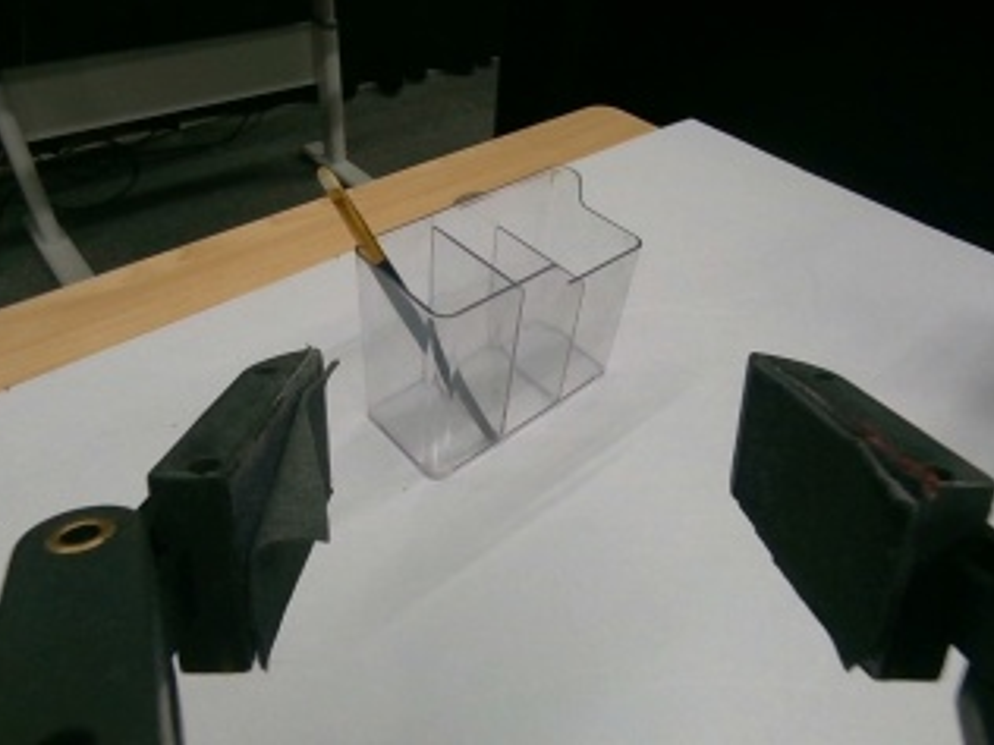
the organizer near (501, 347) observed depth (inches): 11.4
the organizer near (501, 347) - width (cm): 14.6
